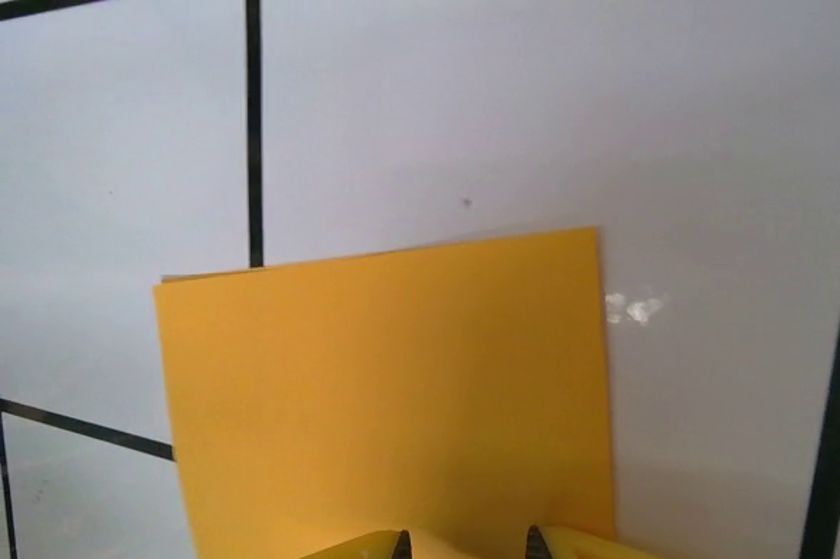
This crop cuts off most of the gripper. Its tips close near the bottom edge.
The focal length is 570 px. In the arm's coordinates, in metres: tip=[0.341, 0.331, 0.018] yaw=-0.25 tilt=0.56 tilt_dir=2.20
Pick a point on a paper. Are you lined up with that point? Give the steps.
Paper: at (418, 389)
Where the gripper would land: (484, 542)
Offset right in the image ≈ -0.011 m
Offset up in the image ≈ 0.026 m
Image right, in the arm's axes = (cos(yaw), sin(yaw)) = (cos(-0.25), sin(-0.25)) = (0.969, -0.247)
Image up, in the arm's axes = (-sin(yaw), cos(yaw)) = (0.247, 0.969)
Move = offset right * image right + offset up * image up = -0.011 * (0.969, -0.247) + 0.026 * (0.247, 0.969) = (-0.004, 0.028) m
New position = tip + move = (0.341, 0.331) + (-0.004, 0.028) = (0.337, 0.359) m
Length of the move = sqrt((-0.004)^2 + 0.028^2) = 0.028 m
Lined up (within 0.02 m)? 0.028 >= 0.02, so no
